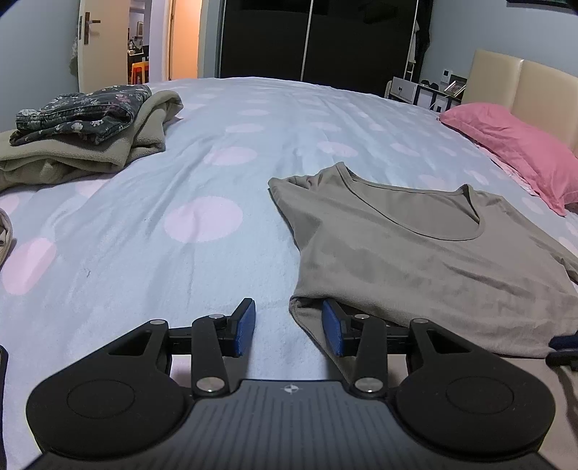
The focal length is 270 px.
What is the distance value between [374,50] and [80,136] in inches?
91.15

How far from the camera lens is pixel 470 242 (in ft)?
0.875

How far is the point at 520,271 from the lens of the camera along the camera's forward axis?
0.753 ft

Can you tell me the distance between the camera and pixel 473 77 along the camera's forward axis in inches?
44.26

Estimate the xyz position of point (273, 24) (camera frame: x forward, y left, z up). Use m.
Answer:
(1.635, 0.143, 1.732)

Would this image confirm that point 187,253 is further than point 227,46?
No

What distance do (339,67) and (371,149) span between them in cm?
190.4

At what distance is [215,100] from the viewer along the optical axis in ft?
2.174

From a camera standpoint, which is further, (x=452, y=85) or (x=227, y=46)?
(x=227, y=46)

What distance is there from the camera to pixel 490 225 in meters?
0.305

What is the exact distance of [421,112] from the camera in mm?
1070

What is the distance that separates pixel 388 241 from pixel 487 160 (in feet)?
2.316

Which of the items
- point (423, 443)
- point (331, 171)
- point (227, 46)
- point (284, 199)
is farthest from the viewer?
point (227, 46)

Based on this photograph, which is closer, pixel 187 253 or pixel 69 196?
pixel 187 253

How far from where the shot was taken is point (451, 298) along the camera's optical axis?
0.189 metres

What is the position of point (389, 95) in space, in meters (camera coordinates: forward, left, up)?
(1.765, -0.762, 1.127)

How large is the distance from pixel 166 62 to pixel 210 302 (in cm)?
357.2

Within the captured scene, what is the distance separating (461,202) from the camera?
34.4 cm

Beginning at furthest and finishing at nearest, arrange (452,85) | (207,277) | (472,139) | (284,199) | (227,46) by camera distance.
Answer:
(227,46), (452,85), (472,139), (284,199), (207,277)

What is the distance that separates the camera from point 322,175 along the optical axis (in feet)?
1.004

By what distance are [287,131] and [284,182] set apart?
0.796ft

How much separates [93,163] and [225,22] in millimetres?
2148

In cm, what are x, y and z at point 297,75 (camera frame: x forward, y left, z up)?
(191.7, -4.6, 136.6)
